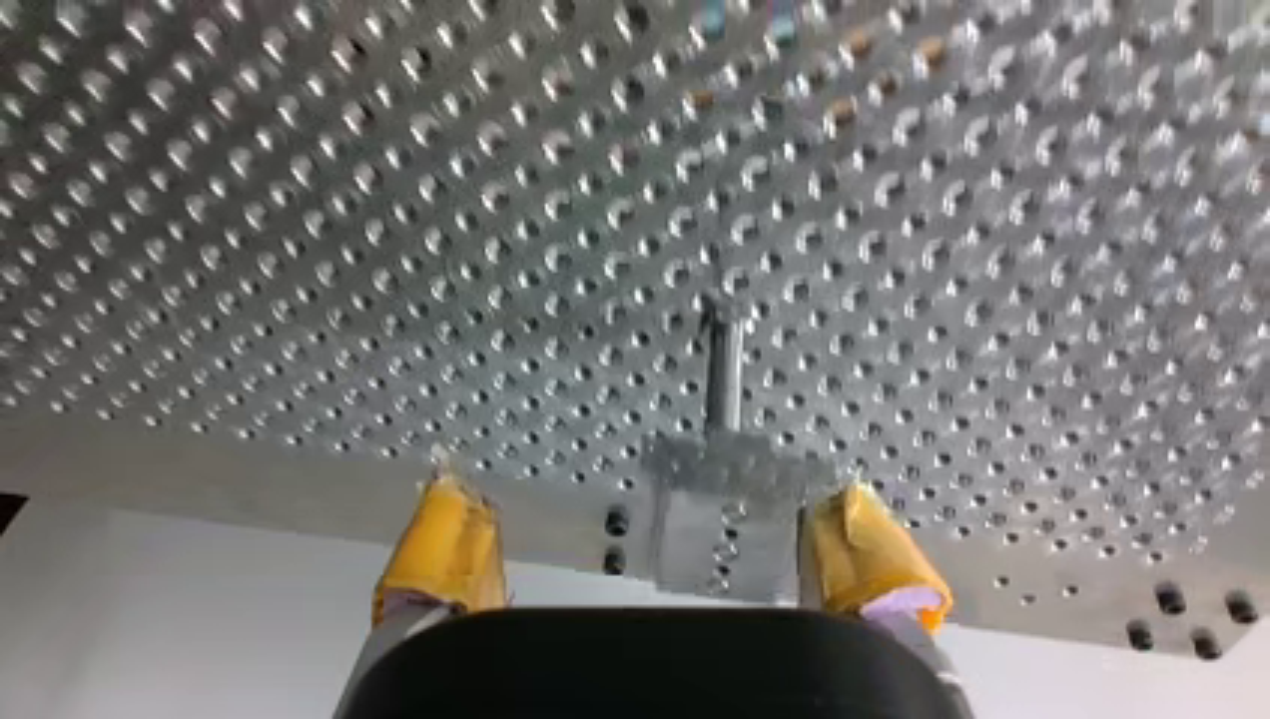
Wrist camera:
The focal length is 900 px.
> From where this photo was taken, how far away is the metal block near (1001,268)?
28.6cm
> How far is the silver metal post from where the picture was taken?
30.9cm
